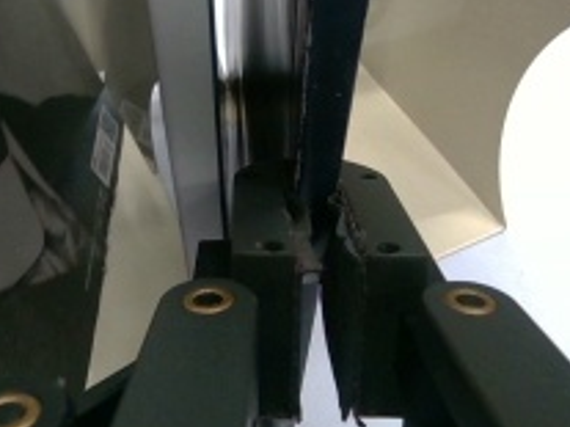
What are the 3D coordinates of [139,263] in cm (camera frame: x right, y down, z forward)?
(-6.0, 2.0, 24.2)

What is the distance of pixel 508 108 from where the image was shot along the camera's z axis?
245 millimetres

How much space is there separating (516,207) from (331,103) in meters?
0.214

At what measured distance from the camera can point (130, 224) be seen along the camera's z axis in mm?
253

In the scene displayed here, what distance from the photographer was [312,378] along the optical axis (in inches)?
8.60

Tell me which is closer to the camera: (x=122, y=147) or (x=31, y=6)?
(x=31, y=6)

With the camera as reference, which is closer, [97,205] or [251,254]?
[251,254]

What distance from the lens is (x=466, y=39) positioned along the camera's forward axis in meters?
0.252

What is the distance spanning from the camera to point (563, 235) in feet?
0.885

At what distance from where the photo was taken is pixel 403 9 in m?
0.284

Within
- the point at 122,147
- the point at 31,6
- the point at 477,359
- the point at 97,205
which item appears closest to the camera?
the point at 477,359

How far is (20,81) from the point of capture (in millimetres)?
198

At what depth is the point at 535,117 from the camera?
32.0 centimetres

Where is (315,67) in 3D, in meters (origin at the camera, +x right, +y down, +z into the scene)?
(0.004, -0.020, 0.083)

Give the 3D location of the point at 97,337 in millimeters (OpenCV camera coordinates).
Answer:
(-70, 46, 220)

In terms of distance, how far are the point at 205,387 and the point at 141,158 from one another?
0.228 m

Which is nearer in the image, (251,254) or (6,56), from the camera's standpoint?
(251,254)

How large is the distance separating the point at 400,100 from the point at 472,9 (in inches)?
2.76

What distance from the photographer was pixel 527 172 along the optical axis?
0.961ft

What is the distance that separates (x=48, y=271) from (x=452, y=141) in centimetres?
18.6

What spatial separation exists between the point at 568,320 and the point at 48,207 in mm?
204

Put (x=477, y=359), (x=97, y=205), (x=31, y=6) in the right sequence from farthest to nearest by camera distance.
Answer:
(x=97, y=205), (x=31, y=6), (x=477, y=359)

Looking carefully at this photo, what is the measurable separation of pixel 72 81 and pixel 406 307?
201 mm
